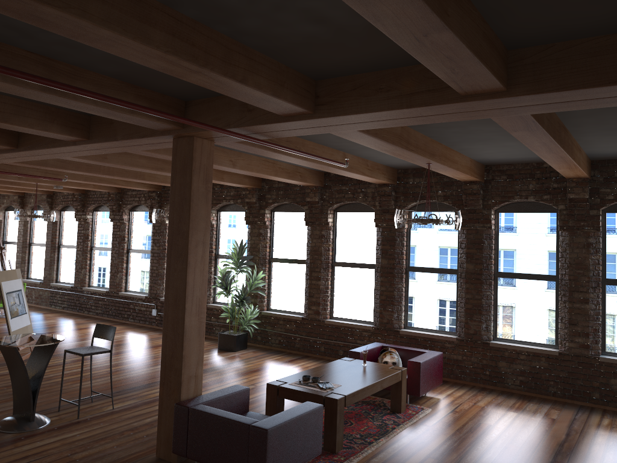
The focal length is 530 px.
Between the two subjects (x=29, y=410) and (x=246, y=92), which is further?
(x=29, y=410)

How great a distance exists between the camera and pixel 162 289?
12.2 meters

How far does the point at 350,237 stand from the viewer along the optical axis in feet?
32.1

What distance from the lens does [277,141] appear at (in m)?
6.26

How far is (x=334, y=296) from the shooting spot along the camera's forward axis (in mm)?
9850

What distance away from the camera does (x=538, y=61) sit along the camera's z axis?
10.9ft

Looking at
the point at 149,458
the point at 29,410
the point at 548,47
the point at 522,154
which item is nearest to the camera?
the point at 548,47

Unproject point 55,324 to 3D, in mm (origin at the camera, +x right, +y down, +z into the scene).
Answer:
(-5780, 2673, 12177)

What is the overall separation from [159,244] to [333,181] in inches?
189

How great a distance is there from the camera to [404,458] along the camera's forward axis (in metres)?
5.30

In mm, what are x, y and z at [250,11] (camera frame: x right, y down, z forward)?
(-327, -1096, 3000)

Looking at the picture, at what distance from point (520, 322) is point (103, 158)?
6627 mm

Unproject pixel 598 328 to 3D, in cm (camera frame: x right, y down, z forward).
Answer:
(401, 168, 738)

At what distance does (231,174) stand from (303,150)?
3531 mm

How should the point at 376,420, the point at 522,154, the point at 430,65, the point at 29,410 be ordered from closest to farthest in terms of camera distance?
1. the point at 430,65
2. the point at 29,410
3. the point at 376,420
4. the point at 522,154

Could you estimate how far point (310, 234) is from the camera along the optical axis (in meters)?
10.1

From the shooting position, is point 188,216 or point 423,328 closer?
point 188,216

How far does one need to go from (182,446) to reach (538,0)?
4.43 meters

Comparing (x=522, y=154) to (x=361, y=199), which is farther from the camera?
(x=361, y=199)

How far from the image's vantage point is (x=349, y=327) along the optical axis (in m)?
9.43

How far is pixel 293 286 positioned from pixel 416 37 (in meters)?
8.16

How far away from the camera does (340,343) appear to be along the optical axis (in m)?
9.51

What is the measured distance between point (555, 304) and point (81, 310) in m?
11.2
